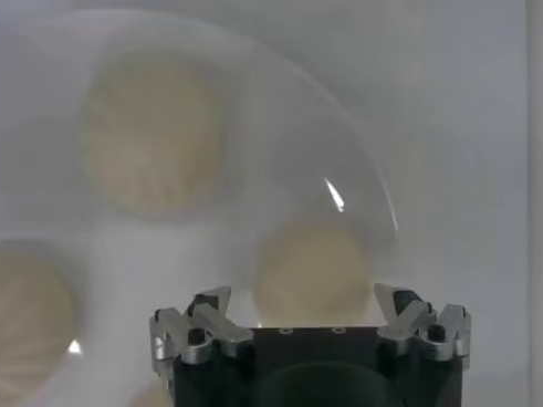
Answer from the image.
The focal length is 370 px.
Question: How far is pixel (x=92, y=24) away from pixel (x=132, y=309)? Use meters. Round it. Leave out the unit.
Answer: 0.16

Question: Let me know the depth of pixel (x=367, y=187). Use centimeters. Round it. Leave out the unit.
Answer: 26

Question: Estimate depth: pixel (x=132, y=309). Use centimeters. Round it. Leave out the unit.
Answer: 22

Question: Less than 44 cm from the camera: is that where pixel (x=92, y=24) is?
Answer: Yes

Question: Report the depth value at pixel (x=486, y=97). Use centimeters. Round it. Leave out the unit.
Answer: 29

